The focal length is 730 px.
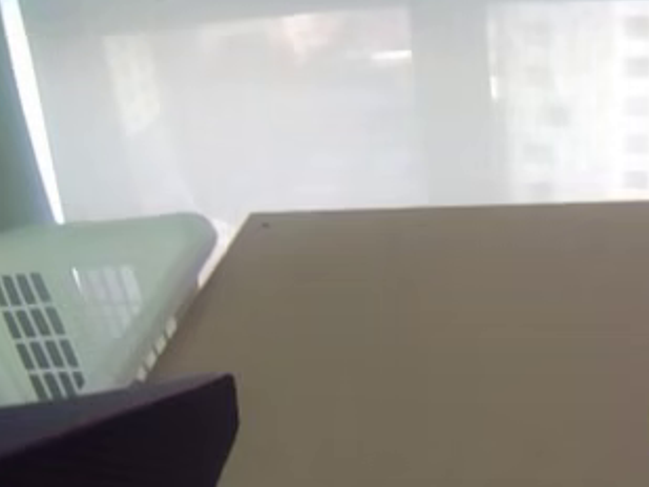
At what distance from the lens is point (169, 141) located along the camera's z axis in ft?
3.002

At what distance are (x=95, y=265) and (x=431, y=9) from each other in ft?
1.451

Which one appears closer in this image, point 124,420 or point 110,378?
point 124,420

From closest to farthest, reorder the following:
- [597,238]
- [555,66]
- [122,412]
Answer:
[122,412]
[597,238]
[555,66]

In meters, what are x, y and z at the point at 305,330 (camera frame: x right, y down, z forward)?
(-0.014, 0.061, 0.503)

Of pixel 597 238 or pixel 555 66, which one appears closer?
pixel 597 238

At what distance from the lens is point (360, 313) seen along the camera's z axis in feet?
1.674

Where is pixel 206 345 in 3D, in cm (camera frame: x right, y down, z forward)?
(-8.4, 7.2, 50.7)

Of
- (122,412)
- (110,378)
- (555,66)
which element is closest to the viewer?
(122,412)

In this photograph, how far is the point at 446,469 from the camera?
0.368 metres

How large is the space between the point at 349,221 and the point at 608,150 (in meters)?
0.351

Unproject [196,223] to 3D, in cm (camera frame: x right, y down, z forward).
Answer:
(-11.2, -1.7, 62.3)

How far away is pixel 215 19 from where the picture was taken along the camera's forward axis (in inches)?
32.21

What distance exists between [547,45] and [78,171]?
25.30 inches

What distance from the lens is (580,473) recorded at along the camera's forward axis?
1.128 ft

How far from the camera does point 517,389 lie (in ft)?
1.347

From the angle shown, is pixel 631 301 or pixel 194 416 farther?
pixel 631 301

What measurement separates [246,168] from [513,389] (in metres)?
0.567

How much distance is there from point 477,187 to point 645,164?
20.3 centimetres

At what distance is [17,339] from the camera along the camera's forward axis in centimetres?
75.3

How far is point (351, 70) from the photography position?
81.1cm

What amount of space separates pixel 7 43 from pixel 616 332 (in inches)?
33.59

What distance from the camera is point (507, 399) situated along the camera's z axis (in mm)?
404
